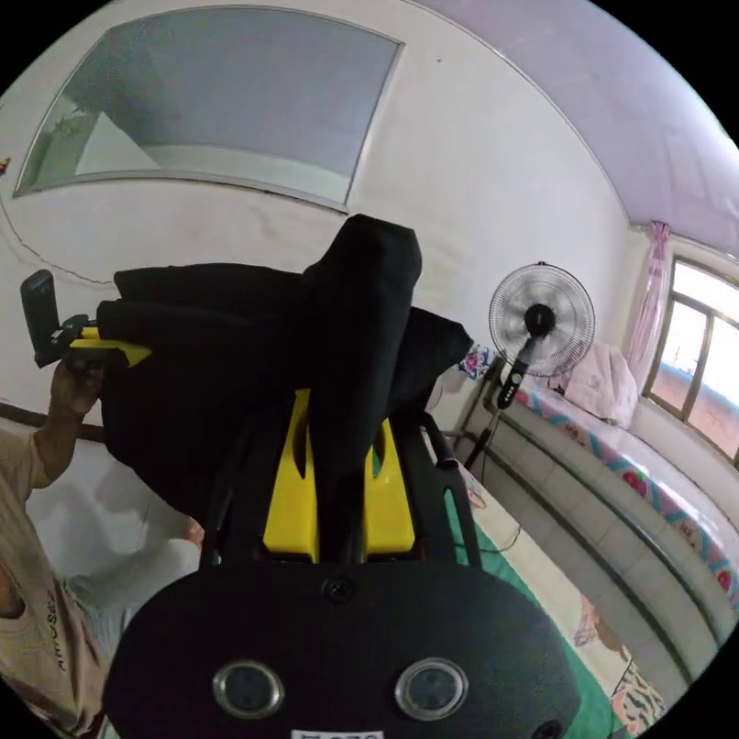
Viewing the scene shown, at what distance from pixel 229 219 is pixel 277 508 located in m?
1.000

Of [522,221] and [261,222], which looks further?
[522,221]

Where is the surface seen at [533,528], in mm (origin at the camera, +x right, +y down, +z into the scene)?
(915, 828, 1073)

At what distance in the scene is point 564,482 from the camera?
104.9 cm

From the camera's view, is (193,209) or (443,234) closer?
(193,209)

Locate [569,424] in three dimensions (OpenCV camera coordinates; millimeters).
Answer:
(1040, 257, 1086)

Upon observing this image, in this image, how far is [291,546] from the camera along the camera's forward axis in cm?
5.4

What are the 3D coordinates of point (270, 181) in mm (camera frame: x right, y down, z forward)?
(-341, -693, 755)

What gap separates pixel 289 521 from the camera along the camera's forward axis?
6.0 centimetres

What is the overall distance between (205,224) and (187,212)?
0.284 ft

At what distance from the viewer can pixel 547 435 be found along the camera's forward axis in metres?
1.173

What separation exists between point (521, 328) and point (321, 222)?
0.948 m

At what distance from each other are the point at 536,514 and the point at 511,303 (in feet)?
3.594

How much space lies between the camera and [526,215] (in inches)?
52.31

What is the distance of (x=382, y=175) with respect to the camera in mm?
913

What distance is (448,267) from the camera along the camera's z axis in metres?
1.182

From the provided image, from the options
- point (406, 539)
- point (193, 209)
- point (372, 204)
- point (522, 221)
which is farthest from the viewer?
point (522, 221)

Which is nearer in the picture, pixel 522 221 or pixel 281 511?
pixel 281 511

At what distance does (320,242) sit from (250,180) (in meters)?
0.356

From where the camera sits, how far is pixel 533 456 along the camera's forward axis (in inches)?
48.02

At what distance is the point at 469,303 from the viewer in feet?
4.284

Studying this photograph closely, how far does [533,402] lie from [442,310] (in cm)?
71.4

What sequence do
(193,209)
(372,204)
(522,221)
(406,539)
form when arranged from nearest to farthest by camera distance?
(406,539)
(193,209)
(372,204)
(522,221)
